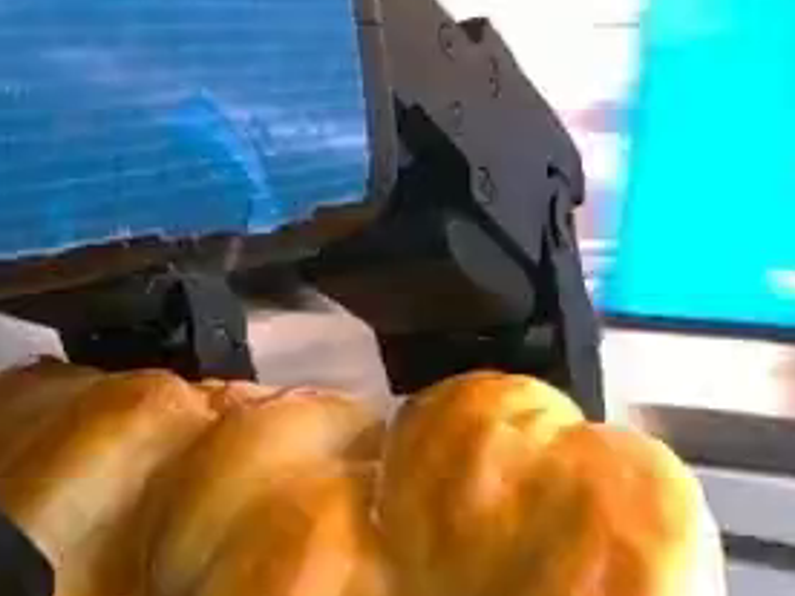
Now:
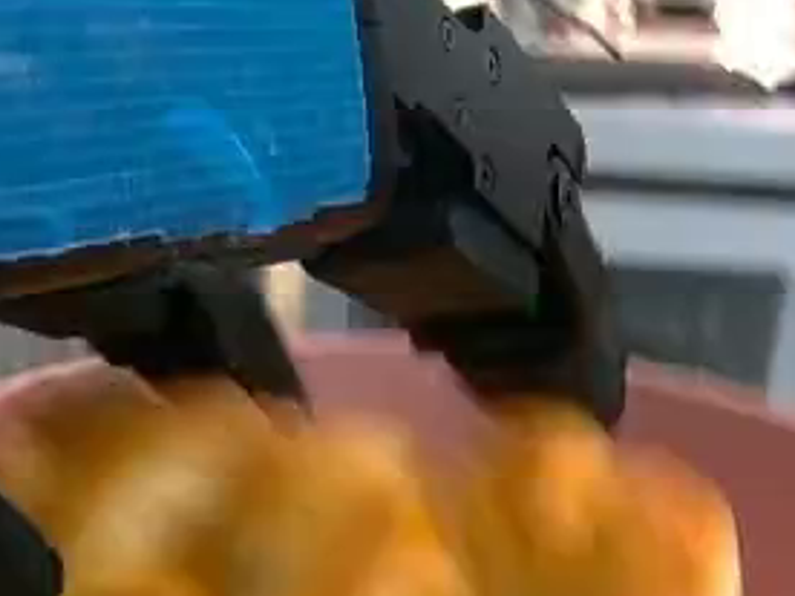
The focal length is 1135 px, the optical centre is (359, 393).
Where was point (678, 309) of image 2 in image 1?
out of view
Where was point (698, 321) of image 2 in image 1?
out of view
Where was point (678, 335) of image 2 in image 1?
out of view
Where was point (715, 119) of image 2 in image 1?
out of view
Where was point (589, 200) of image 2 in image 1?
out of view
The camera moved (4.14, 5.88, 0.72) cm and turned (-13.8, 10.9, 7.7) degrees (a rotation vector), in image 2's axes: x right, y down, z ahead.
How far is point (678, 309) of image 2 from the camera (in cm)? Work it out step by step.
Match in image 1: out of view, so can't triangulate
Estimated depth ≈ 130.0 cm
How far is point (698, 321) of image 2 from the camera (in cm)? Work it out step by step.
Match in image 1: out of view, so can't triangulate
Estimated depth ≈ 129.9 cm
